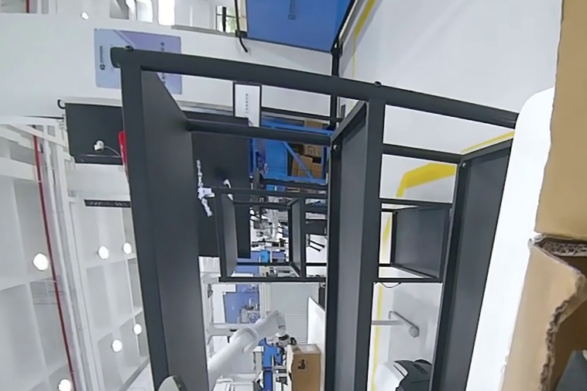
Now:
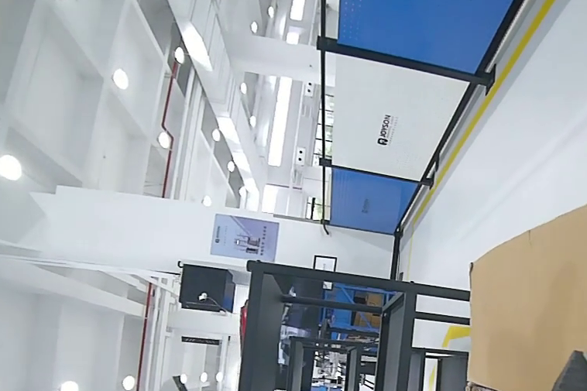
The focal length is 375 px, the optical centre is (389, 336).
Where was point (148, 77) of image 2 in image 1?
out of view
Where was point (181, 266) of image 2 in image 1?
[63, 107]
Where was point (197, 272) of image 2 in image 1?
[84, 113]
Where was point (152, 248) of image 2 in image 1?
[25, 88]
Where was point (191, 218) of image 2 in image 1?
[66, 39]
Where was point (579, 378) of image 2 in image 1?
on the gripper
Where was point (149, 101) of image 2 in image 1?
out of view
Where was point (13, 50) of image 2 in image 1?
out of view
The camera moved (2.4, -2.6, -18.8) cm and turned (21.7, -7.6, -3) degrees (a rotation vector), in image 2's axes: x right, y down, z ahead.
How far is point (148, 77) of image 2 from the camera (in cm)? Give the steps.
Match in image 1: out of view, so can't triangulate
Estimated depth ≈ 461.0 cm
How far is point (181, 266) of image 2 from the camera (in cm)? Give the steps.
Match in image 1: (63, 107)
Lens distortion: too large to triangulate
Estimated depth ≈ 337.8 cm
